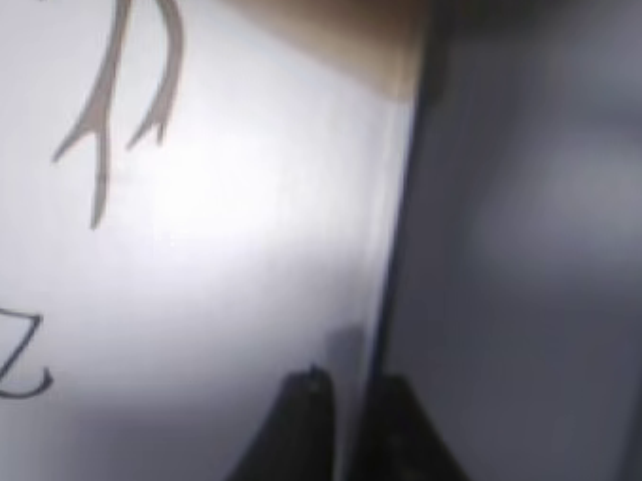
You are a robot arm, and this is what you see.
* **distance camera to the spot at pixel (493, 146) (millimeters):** 130
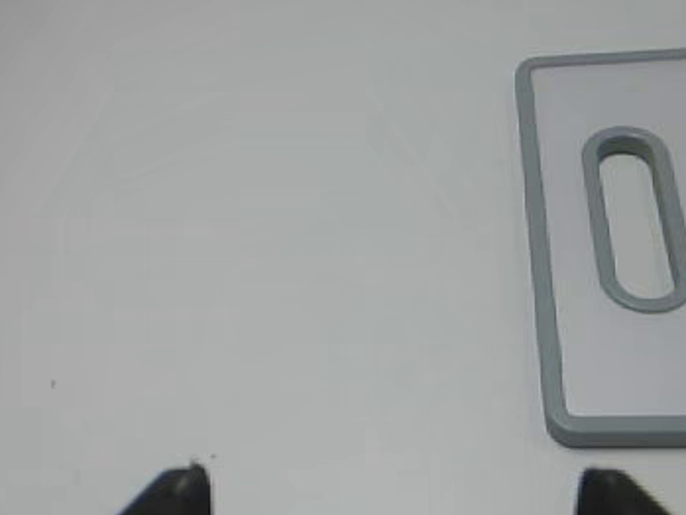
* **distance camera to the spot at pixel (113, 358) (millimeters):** 433
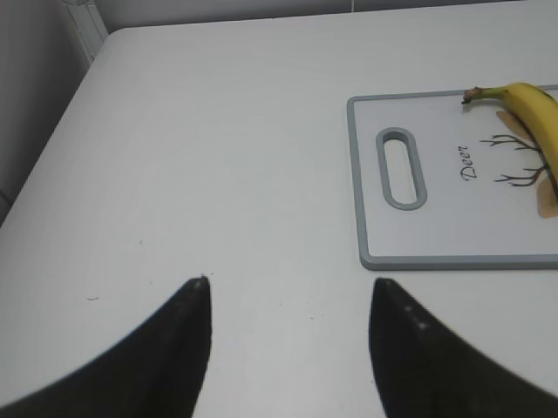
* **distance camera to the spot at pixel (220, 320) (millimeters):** 363
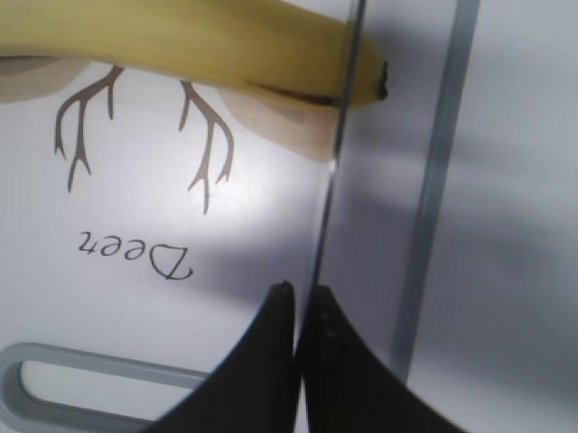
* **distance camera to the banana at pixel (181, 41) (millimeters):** 137
